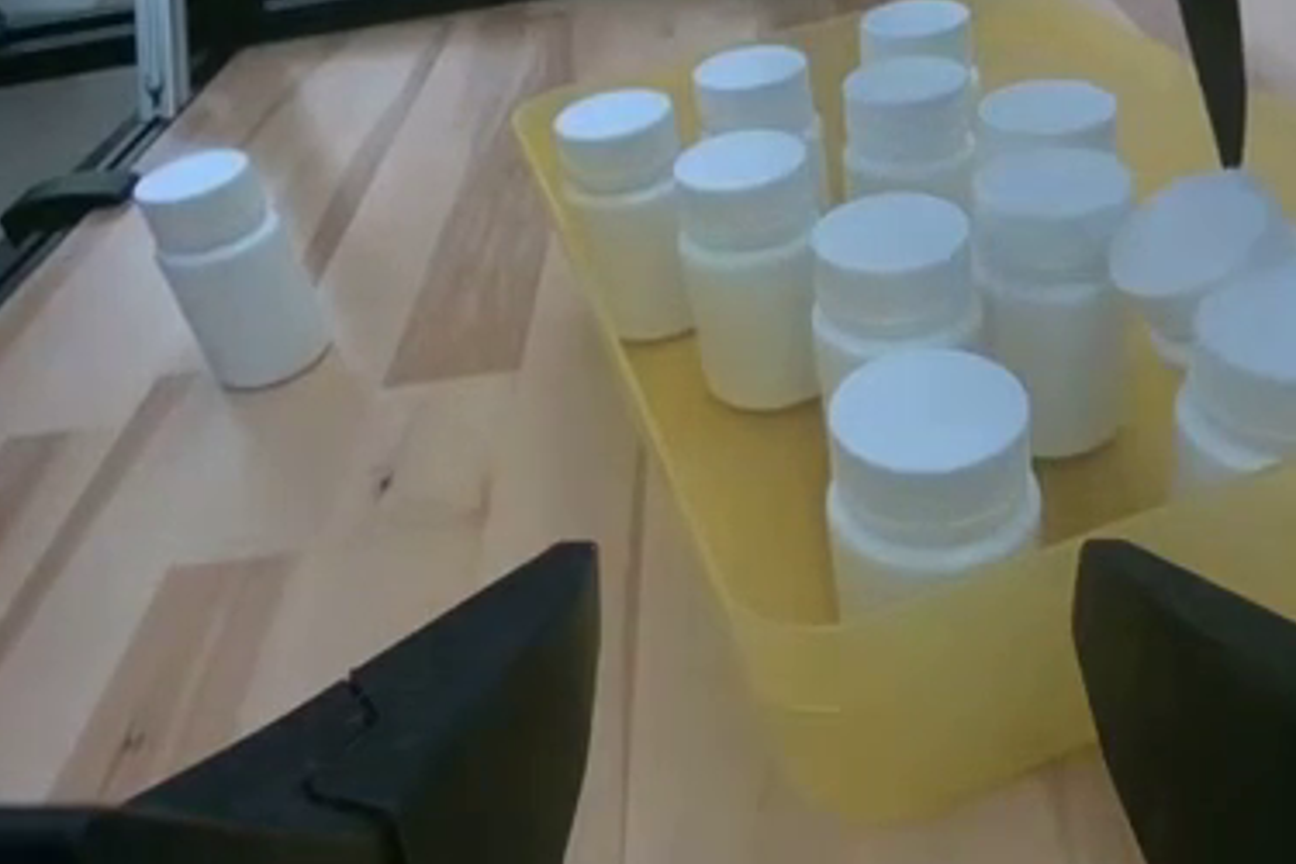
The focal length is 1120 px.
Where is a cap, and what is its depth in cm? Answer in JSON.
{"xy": [616, 136], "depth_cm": 32.1}
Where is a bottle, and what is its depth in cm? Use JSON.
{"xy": [748, 209], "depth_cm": 28.5}
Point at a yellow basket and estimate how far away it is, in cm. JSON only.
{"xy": [917, 696], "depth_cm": 19.0}
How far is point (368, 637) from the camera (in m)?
0.28
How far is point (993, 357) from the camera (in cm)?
28.0
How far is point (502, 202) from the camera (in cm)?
46.5
